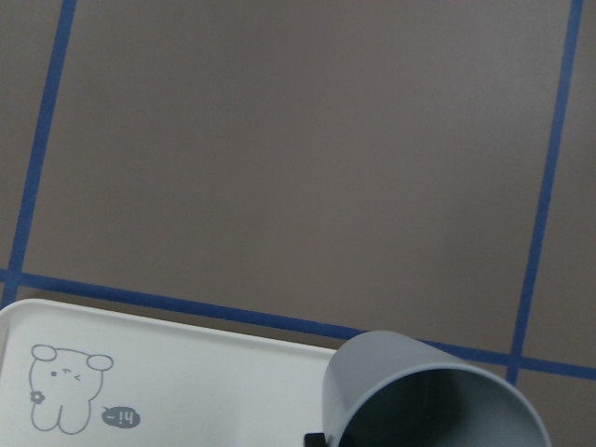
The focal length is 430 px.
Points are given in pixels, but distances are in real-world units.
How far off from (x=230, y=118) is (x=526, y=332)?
29.9 cm

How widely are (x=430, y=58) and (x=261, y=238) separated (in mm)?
202

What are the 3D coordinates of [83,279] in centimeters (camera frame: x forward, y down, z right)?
(32.7, 4.1, -16.3)

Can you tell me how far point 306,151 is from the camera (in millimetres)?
344

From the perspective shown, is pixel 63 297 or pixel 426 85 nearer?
pixel 63 297

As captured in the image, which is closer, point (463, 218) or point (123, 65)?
point (123, 65)

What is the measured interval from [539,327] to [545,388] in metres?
0.052

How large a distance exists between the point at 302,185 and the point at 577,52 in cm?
26.2

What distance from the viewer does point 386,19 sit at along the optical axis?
35.0 centimetres

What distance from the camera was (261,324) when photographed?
1.111ft

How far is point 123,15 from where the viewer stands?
0.331m

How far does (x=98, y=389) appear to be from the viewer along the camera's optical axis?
1.066 feet

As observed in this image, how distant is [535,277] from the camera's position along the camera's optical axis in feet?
1.182

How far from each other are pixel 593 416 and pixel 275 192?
0.330m

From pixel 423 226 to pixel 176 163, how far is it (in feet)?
0.665

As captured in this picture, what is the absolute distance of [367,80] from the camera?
348 millimetres

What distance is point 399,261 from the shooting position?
1.148 feet

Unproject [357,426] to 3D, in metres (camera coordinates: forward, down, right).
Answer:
(0.212, 0.099, 0.029)

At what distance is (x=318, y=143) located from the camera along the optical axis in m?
0.345

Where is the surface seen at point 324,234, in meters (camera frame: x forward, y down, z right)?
(0.344, 0.007, 0.021)

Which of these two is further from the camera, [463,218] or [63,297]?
[463,218]
